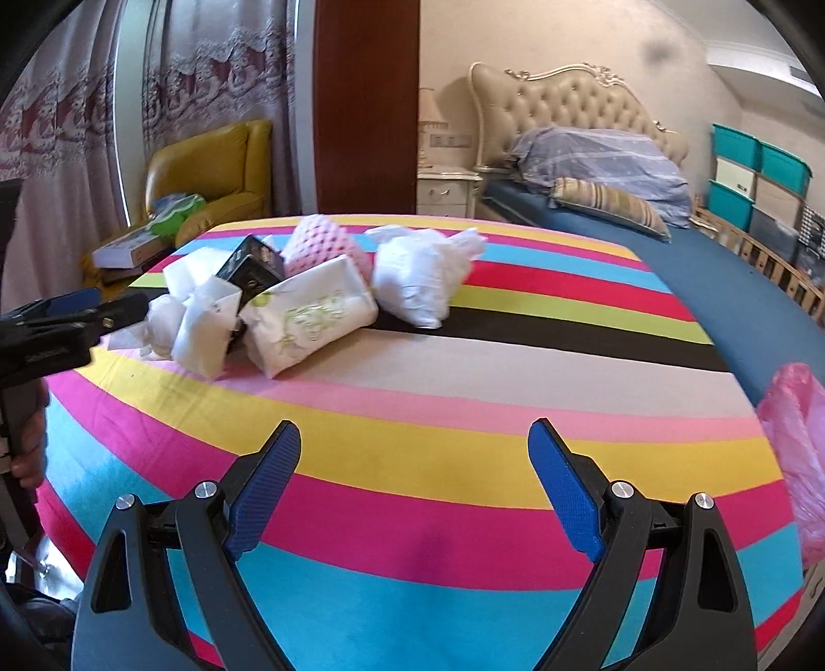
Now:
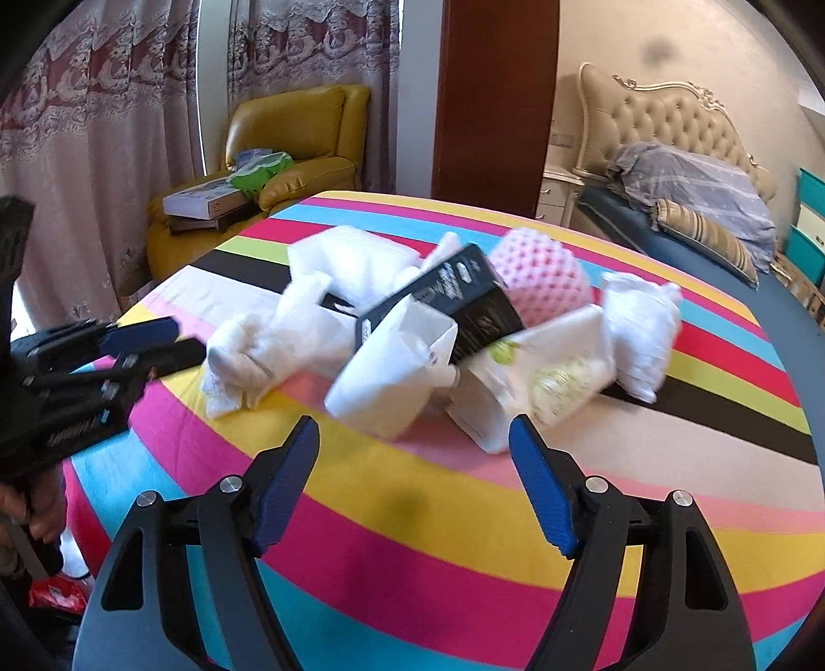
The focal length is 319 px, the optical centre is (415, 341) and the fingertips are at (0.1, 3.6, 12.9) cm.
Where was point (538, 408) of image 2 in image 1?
[292, 335]
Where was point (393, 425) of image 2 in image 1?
[210, 365]
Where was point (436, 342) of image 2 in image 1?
[221, 299]
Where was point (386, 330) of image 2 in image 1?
[194, 297]
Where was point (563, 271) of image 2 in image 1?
[326, 238]
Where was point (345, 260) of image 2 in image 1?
[199, 271]
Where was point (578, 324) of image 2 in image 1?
[321, 270]
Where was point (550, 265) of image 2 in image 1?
[316, 237]
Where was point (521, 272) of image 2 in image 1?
[296, 249]
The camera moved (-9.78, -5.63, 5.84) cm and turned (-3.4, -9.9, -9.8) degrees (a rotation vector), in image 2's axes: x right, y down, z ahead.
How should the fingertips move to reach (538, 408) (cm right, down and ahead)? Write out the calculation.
Match in image 1: (292, 335)
Lens distortion: too large to triangulate
Depth ≈ 13.9 cm
Right of the camera ≈ 5.7 cm
Down from the camera ≈ 3.1 cm
Offset = (right, down, depth) - fingertips = (5.7, 3.1, 13.9) - (0.1, 3.6, 12.9) = (5.6, -0.5, 1.0) cm
Would the fingertips close on that exact spot? no
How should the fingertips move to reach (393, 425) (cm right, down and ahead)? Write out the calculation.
Match in image 1: (210, 365)
Lens distortion: too large to triangulate
Depth ≈ 14.2 cm
Right of the camera = (x - centre x) * depth / focal length = (393 - 415) * 14.2 / 319 = -1.0 cm
Down from the camera = (y - centre y) * depth / focal length = (425 - 341) * 14.2 / 319 = 3.7 cm
Offset = (right, down, depth) - fingertips = (-1.0, 3.7, 14.2) - (0.1, 3.6, 12.9) = (-1.1, 0.1, 1.3) cm
Would the fingertips close on that exact spot? maybe
